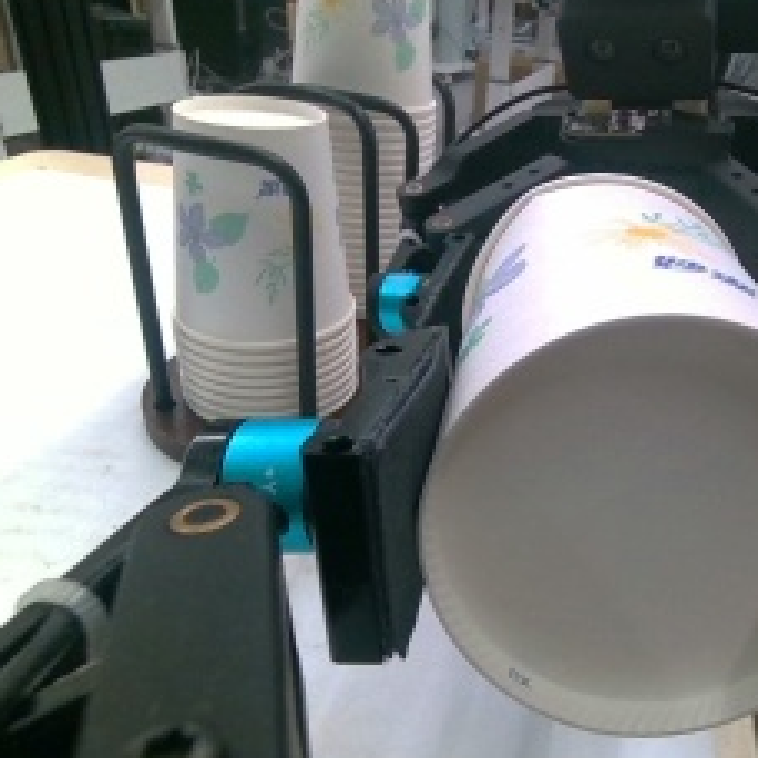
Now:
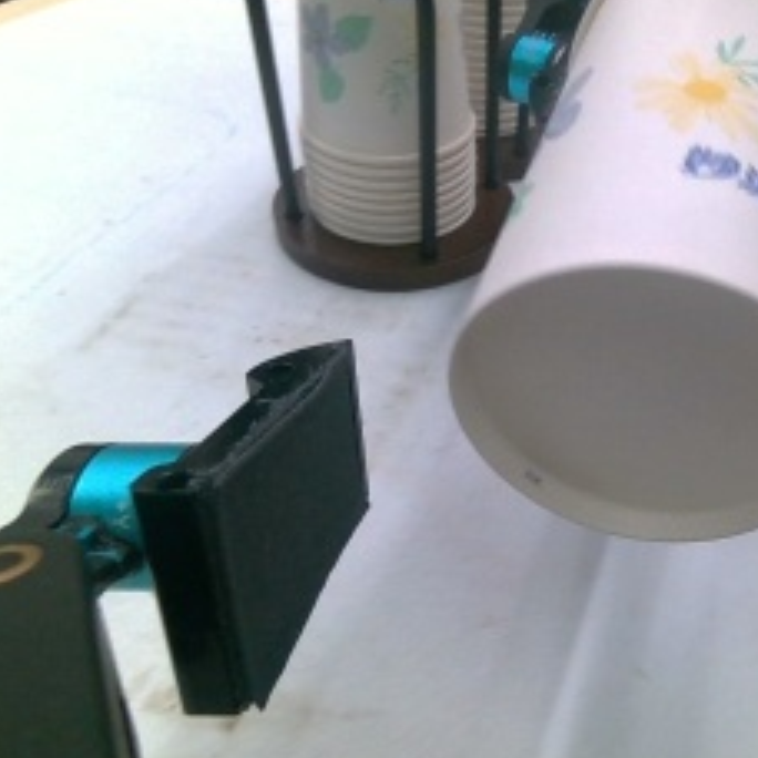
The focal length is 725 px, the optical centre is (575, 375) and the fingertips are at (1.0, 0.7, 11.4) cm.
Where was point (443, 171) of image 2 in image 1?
[323, 354]
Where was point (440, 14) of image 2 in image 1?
[316, 211]
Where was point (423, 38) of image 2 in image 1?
[299, 232]
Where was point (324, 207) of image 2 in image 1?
[196, 395]
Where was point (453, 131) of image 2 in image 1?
[332, 316]
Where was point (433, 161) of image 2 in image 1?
[312, 345]
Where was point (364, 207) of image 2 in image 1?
[239, 393]
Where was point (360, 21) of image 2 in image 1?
[236, 218]
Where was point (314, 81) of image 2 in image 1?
[188, 274]
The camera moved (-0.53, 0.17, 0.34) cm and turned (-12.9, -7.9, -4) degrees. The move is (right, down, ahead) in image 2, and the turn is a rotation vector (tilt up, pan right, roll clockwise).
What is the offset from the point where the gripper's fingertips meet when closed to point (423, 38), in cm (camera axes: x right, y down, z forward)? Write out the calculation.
In image 1: (299, 232)
Lens distortion: small
With the camera's turn undone = (299, 232) rotated by (12.9, 7.9, 4) degrees = (409, 45)
Shift in x = 409 - 423 = -14 px
Pixels from centre = 409 - 575 = -166 px
Depth = (focal length * move right - pixels from centre * move ahead) / shift = (725 * (-0.53) - (-166) * 0.34) / (-14) = (-384.25 - (-56.44)) / (-14) = -327.81 / (-14) = 23.4 cm
Right of the camera = (x - centre x) * depth / focal length = (423 - 575) * 23.4 / 725 = -4.9 cm
Down from the camera = (y - centre y) * depth / focal length = (38 - 375) * 23.4 / 725 = -10.9 cm
Offset = (right, down, depth) - fingertips = (-4.9, -10.9, 23.4) - (1.0, 0.7, 11.4) = (-5.9, -11.6, 12.0) cm
If I closed now, would that point be between the fingertips? no
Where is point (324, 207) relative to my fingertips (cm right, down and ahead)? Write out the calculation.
In image 1: (196, 395)
Lens distortion: small
With the camera's turn undone = (196, 395) rotated by (12.9, 7.9, 4) degrees = (314, 211)
Shift in x = 314 - 324 = -10 px
Pixels from centre = 314 - 575 = -261 px
Depth = (focal length * move right - pixels from centre * move ahead) / shift = (725 * (-0.53) - (-261) * 0.34) / (-10) = (-384.25 - (-88.74)) / (-10) = -295.51 / (-10) = 29.6 cm
Right of the camera = (x - centre x) * depth / focal length = (324 - 575) * 29.6 / 725 = -10.2 cm
Down from the camera = (y - centre y) * depth / focal length = (207 - 375) * 29.6 / 725 = -6.9 cm
Offset = (right, down, depth) - fingertips = (-10.2, -6.9, 29.6) - (1.0, 0.7, 11.4) = (-11.2, -7.6, 18.2) cm
If I closed now, would that point be between the fingertips? no
